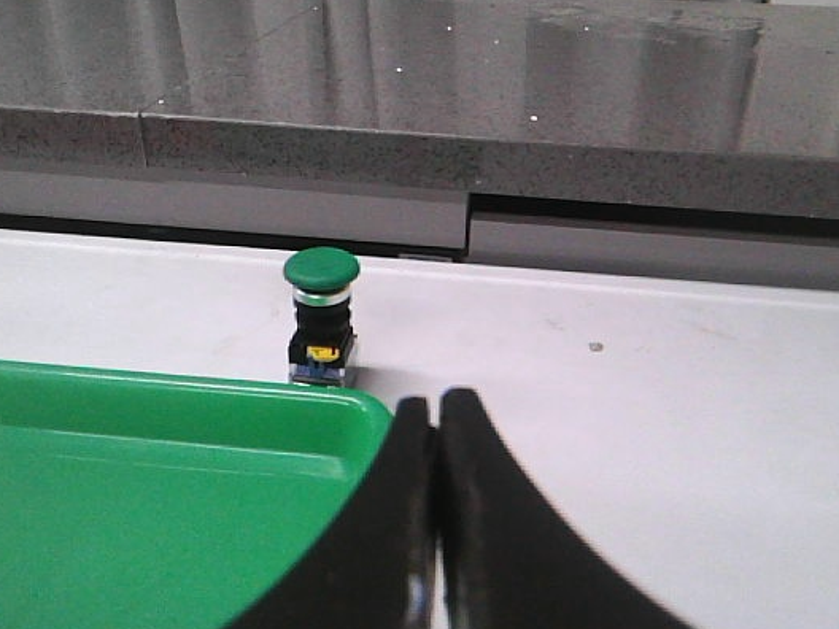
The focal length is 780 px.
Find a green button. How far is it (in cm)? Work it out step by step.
Pixel: (320, 269)
Endpoints: (285, 270), (358, 270)
Apparent size = 358 - 285 = 73 px
True size ≈ 3.6 cm
Distance = focal length × true size / apparent size = 780 × 3.6 / 73 = 38.5 cm
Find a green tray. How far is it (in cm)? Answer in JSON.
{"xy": [105, 502], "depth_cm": 34.6}
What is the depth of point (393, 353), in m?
0.458
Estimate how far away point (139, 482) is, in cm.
35.9
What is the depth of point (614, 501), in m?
0.359
